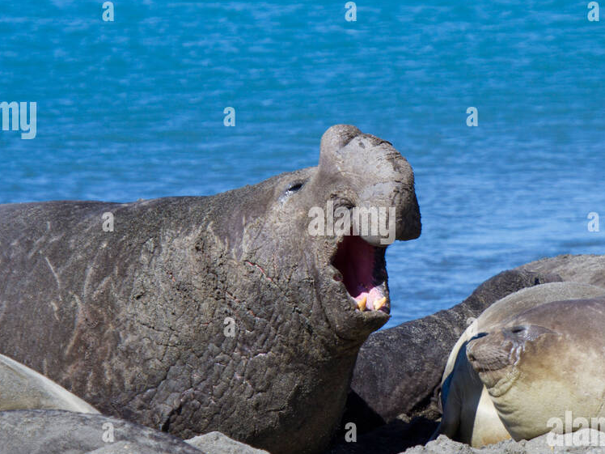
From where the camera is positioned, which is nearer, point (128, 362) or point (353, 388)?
point (128, 362)

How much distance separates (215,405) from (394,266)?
1199 cm

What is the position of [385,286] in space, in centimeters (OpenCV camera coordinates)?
(29, 21, 853)

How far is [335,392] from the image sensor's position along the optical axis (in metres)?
9.16

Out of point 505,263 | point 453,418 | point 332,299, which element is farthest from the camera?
point 505,263

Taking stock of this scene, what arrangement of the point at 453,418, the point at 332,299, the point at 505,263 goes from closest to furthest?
1. the point at 332,299
2. the point at 453,418
3. the point at 505,263

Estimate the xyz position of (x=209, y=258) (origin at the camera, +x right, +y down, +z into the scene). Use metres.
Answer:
(-0.35, 0.12, 9.01)

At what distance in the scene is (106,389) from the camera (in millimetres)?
9095

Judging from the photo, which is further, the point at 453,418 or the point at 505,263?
the point at 505,263

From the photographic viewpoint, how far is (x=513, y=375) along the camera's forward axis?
8.85m

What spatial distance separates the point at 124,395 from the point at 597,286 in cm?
390

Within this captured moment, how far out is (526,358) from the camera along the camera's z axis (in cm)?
885

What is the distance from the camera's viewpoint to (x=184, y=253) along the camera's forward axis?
9128 mm

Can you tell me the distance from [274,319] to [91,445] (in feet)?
5.49

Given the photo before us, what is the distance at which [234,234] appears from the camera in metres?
8.96

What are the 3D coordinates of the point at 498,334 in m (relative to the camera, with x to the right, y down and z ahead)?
(0.74, 0.40, 9.08)

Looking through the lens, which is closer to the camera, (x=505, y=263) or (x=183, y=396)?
(x=183, y=396)

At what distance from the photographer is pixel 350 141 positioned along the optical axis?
8.54 m

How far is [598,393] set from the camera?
877 centimetres

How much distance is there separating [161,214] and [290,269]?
3.56ft

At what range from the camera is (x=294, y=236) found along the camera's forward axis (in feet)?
28.2

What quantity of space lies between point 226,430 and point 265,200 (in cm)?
86

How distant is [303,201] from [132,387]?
1.05m
